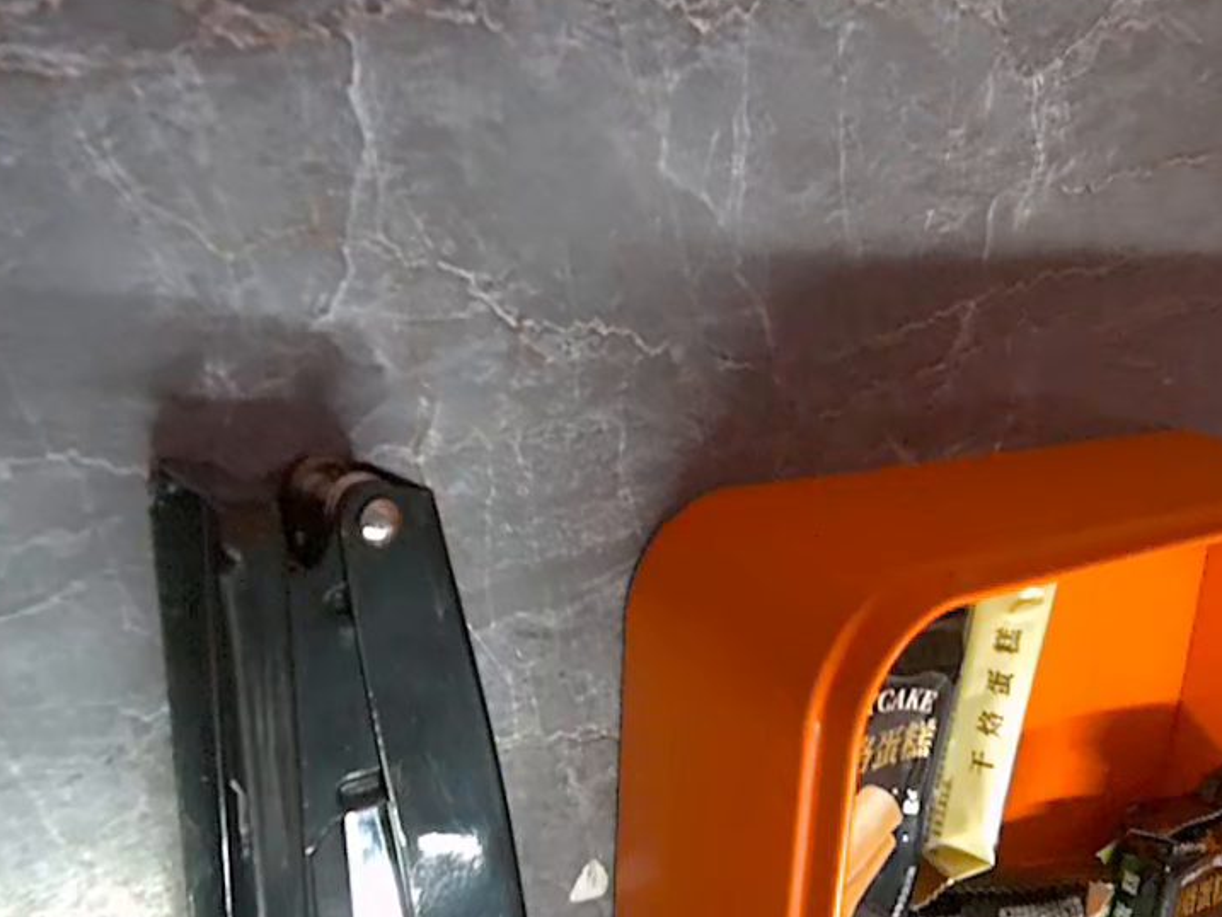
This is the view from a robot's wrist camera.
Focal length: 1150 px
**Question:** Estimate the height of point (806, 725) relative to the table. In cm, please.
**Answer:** 5.3 centimeters

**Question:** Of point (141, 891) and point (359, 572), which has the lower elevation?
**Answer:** Point (141, 891)

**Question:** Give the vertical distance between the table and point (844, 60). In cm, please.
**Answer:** 0.0 centimeters

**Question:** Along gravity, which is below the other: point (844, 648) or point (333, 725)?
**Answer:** Point (333, 725)

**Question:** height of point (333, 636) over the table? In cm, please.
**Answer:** 2.6 centimeters

